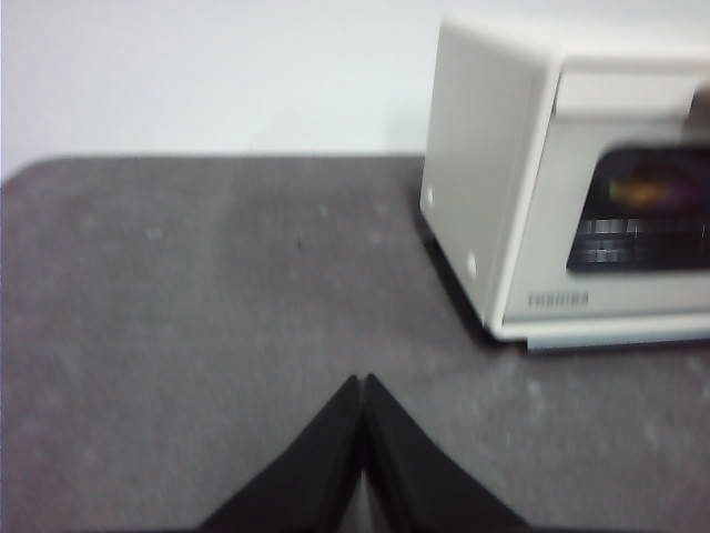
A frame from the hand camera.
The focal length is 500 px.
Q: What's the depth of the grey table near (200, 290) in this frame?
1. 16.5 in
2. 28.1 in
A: 1.
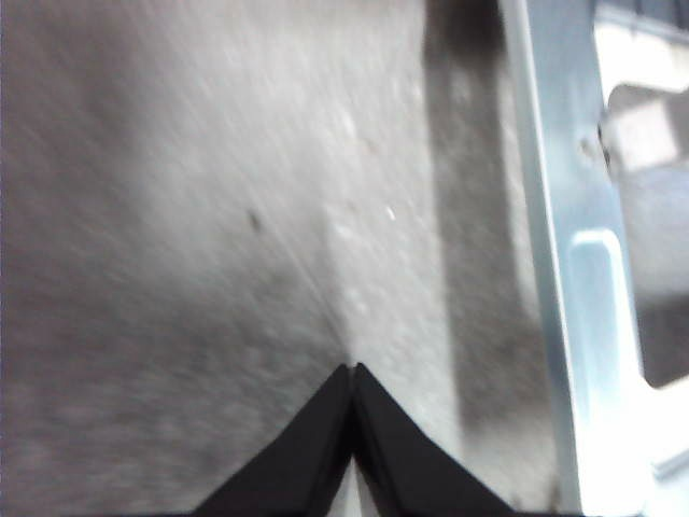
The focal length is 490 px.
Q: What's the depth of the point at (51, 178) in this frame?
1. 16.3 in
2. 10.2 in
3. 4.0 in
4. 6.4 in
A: 3.
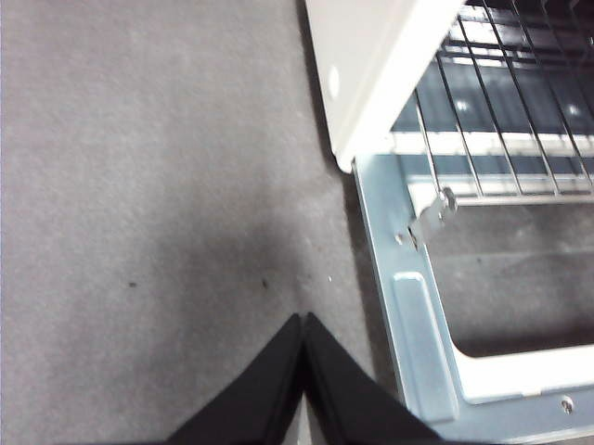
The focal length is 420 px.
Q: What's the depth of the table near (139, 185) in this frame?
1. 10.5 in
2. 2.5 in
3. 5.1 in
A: 1.
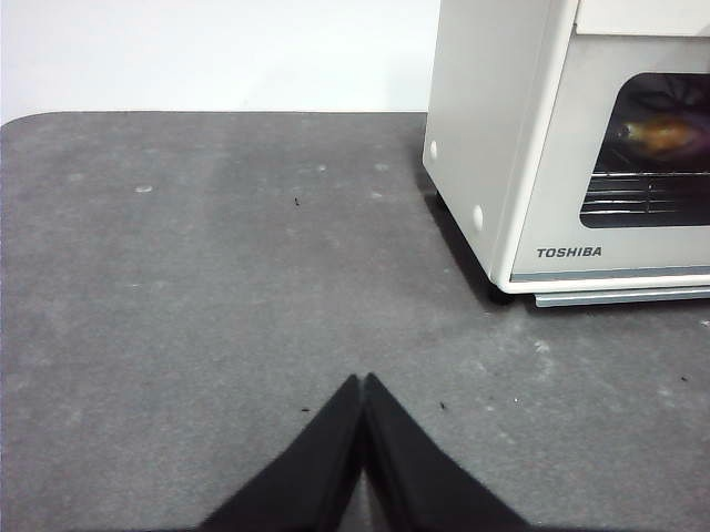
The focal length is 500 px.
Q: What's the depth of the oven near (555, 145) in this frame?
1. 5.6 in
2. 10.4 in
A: 2.
